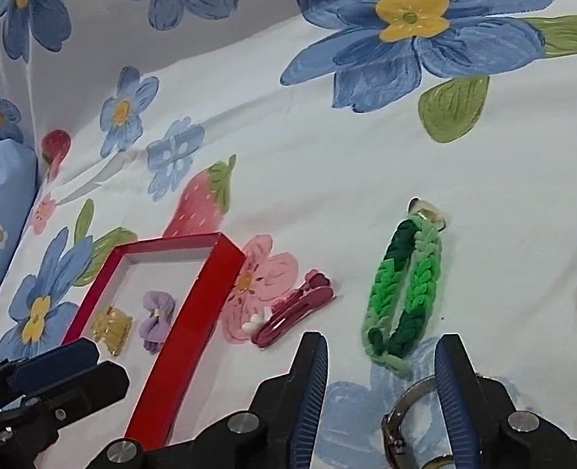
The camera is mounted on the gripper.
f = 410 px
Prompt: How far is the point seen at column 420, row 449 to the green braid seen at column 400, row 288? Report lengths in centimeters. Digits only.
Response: 8.4

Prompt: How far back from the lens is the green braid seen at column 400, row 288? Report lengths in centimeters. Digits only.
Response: 20.8

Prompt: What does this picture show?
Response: A black gripper is held over a floral cloth with a green braided loop, a dark red hair clip, a metallic ring-shaped item and a red-edged box of small accessories on it.

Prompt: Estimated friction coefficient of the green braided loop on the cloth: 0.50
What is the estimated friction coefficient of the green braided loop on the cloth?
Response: 0.50

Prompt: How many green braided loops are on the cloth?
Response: One

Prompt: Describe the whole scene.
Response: Small accessories are laid out on a white cloth printed with blue flowers, pink flowers and strawberries. A red-edged box on the left holds a purple bow-like item and a yellowish one, while a dark red clip and a green braided loop lie on the cloth. Black gripper parts reach in from the bottom, near a curved metallic item.

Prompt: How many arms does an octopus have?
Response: Eight

